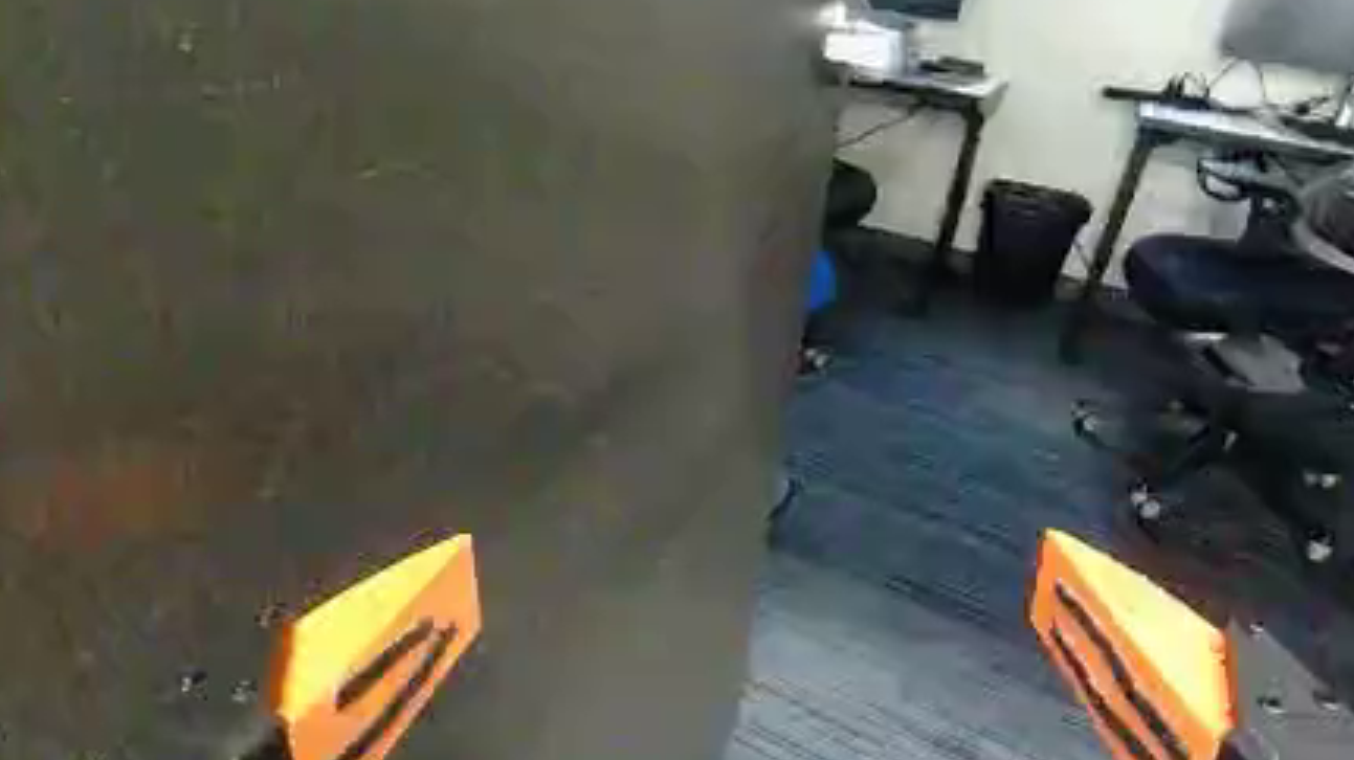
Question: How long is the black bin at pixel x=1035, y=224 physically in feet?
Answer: 1.4

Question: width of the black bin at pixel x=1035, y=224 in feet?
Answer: 1.0

